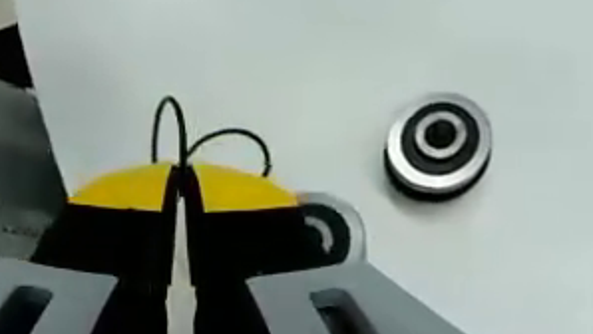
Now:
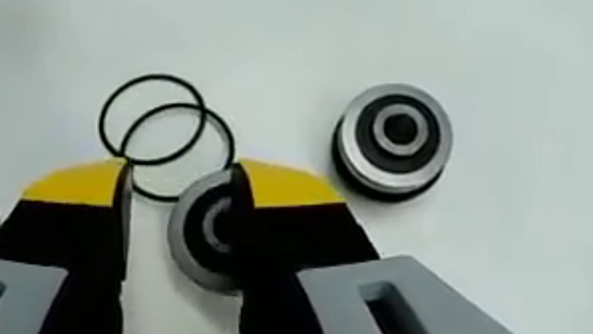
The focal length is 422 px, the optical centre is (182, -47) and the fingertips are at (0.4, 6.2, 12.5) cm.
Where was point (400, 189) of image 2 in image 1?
[445, 189]
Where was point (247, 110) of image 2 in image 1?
[303, 144]
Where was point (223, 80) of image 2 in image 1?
[278, 118]
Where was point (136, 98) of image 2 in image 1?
[209, 153]
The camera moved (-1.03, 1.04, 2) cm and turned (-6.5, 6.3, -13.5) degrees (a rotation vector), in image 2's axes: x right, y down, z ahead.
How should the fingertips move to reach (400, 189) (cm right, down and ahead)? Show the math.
Same point in image 1: (445, 189)
Lens distortion: too large to triangulate
Depth by eye: about 10.6 cm
Right of the camera: about 6.9 cm
Down from the camera: about 7.5 cm
Offset = (right, down, depth) - fingertips = (6.9, 7.5, 10.6) - (0.4, 6.2, 12.5) = (6.5, 1.3, -1.9) cm
Between the fingers? no
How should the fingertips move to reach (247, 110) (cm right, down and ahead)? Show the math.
Same point in image 1: (303, 144)
Lens distortion: too large to triangulate
Depth by eye: about 15.9 cm
Right of the camera: about 2.6 cm
Down from the camera: about 6.3 cm
Offset = (right, down, depth) - fingertips = (2.6, 6.3, 15.9) - (0.4, 6.2, 12.5) = (2.2, 0.1, 3.4) cm
Between the fingers? no
